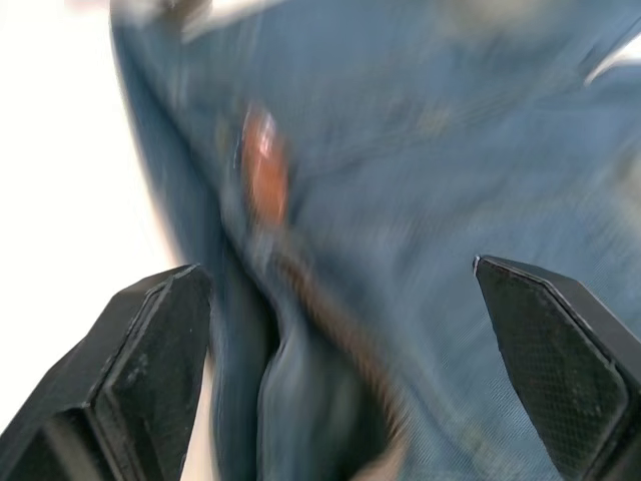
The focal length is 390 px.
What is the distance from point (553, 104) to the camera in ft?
0.890

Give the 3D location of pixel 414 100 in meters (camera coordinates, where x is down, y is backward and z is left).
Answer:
(-0.090, -0.259, -0.065)

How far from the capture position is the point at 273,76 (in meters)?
0.267

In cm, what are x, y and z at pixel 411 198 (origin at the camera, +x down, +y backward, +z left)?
(-2.2, -22.6, -5.5)

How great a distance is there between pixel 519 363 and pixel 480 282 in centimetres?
2.3

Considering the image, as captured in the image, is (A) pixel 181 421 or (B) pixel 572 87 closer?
(A) pixel 181 421

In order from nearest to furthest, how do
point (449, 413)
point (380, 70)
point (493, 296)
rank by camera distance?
1. point (493, 296)
2. point (449, 413)
3. point (380, 70)

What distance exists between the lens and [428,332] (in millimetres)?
177

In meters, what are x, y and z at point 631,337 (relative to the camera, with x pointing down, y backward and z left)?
(0.016, -0.061, -0.050)

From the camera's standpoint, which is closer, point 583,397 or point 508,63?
point 583,397

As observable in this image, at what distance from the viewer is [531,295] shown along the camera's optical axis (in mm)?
77

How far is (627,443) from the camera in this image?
0.056 meters

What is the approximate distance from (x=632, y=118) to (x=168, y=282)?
1.032 feet

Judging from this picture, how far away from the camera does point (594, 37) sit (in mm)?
288

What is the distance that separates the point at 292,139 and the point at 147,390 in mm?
197

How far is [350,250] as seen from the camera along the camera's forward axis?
204 millimetres

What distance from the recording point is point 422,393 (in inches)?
6.38

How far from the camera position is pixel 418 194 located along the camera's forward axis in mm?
228

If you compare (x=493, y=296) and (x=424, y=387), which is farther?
(x=424, y=387)

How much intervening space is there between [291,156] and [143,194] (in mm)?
90

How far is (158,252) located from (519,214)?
202 mm

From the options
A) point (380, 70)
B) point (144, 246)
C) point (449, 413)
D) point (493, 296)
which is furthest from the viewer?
point (380, 70)

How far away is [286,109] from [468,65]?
0.450 feet
